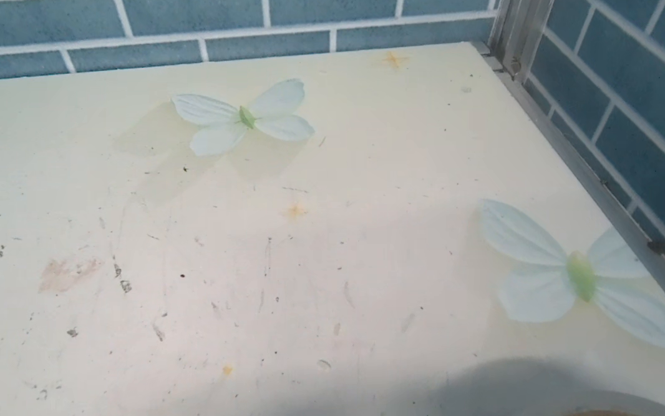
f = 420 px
Give the depth of the spot at pixel (36, 138) relative to the camera. (Unit: centimetres) Answer: 30.8 cm
Is the camera closer to the spot at pixel (614, 272) than to the spot at pixel (108, 168)? Yes or no? Answer: yes
Checking: how far is the spot at pixel (480, 378) from my camera right now? (Unit: centimetres) Answer: 18.9 cm
Tell me the distance between the spot at pixel (614, 272) and the spot at pixel (311, 257). (Unit: centimetres) Answer: 16.5 cm
Looking at this photo, is the spot at pixel (311, 257) farther from the camera than the spot at pixel (53, 162)? Yes or no? Answer: no
Determine whether the spot at pixel (40, 304) is positioned at a distance of less than 30 cm from the camera. Yes or no? Answer: yes
